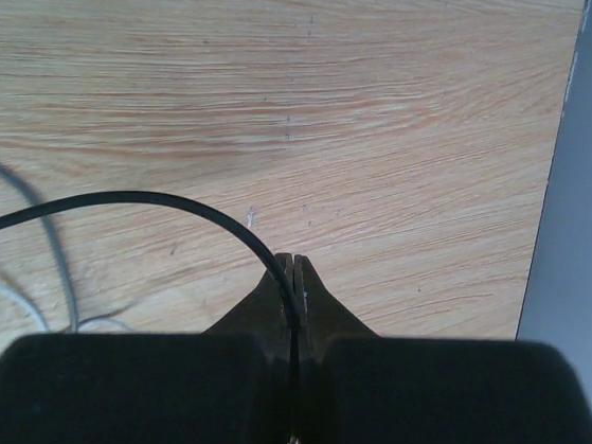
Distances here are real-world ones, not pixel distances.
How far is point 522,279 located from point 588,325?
0.366 ft

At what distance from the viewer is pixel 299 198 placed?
198 millimetres

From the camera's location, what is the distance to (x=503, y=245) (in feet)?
0.972

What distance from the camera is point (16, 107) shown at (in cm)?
13.4

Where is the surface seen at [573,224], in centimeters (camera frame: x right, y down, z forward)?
(24.7, 0.2, 36.1)

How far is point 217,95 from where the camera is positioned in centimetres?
16.3

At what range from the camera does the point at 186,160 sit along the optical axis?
166mm

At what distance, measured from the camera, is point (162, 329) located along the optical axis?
0.186 meters

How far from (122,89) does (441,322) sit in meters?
0.247

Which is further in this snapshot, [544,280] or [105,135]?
[544,280]

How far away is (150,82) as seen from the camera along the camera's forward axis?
150 mm

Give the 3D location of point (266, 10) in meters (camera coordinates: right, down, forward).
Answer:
(-0.012, -0.083, 0.161)

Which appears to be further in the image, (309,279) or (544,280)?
(544,280)

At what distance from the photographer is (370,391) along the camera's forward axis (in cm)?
3.1

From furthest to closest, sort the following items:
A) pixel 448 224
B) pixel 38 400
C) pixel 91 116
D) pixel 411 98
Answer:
1. pixel 448 224
2. pixel 411 98
3. pixel 91 116
4. pixel 38 400

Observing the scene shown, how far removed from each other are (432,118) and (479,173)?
5.9cm

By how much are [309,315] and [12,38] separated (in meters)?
0.124

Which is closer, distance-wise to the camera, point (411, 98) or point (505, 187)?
point (411, 98)

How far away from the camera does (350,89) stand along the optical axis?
7.52 inches

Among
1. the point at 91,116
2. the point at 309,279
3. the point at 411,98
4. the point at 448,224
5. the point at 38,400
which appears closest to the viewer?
the point at 38,400

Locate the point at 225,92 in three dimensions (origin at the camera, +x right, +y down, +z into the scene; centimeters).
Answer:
(-2.8, -5.1, 16.4)

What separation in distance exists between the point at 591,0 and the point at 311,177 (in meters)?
0.270

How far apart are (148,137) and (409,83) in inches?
5.07
